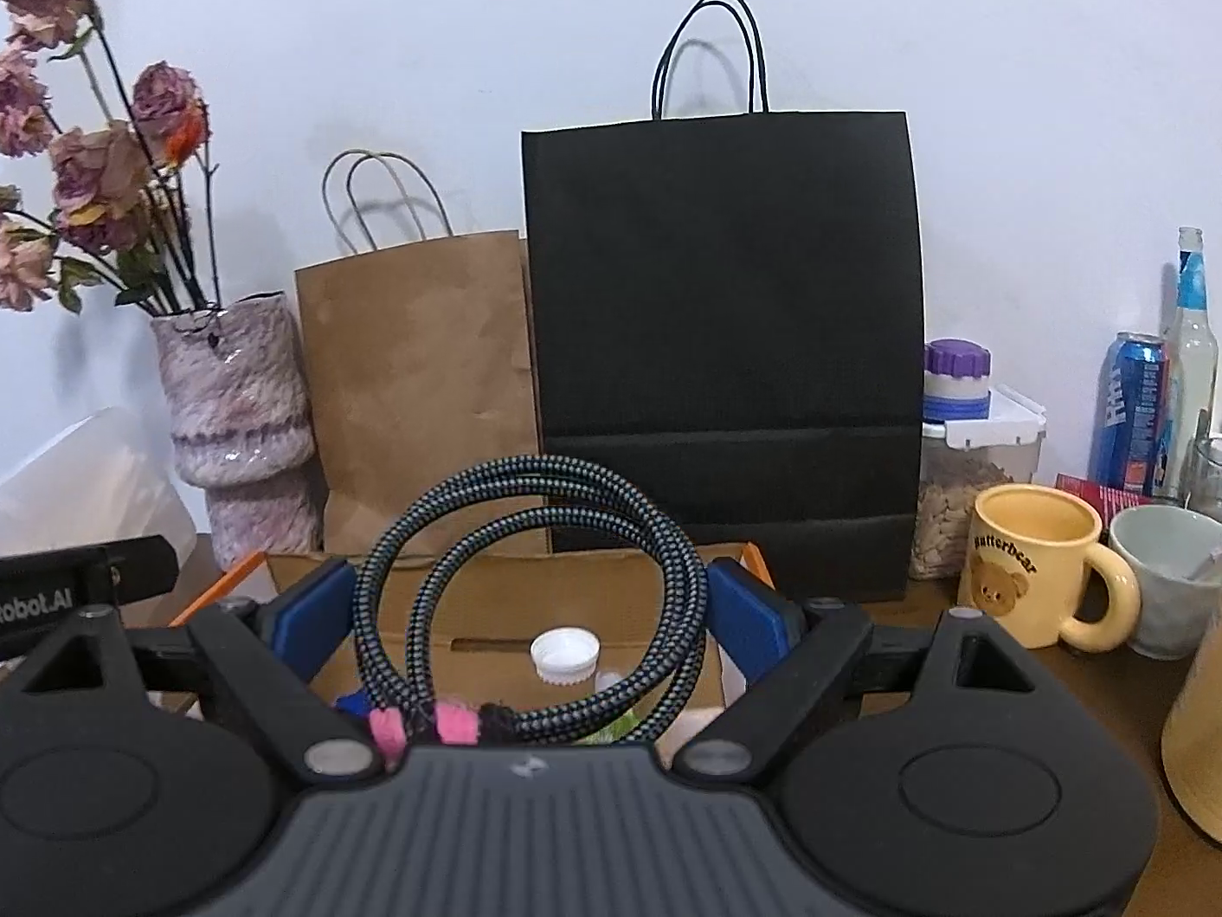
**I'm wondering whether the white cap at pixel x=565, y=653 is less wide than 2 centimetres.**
no

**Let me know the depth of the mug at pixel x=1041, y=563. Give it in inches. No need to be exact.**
about 11 inches

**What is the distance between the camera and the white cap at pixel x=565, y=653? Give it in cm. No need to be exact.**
about 37 centimetres

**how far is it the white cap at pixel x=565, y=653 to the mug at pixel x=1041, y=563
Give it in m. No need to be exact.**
about 0.30 metres

